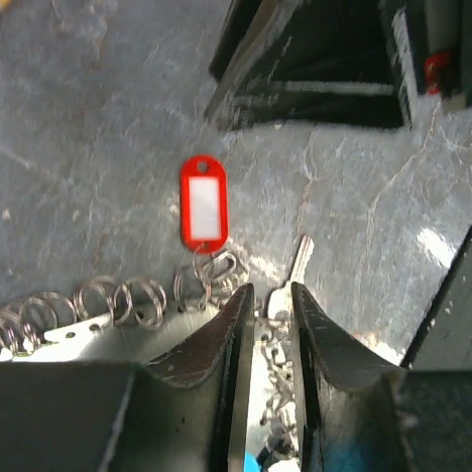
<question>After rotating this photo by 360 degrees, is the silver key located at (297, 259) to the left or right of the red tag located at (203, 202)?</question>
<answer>right</answer>
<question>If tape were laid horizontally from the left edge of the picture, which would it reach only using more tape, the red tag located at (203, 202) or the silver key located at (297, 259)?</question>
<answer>the silver key</answer>
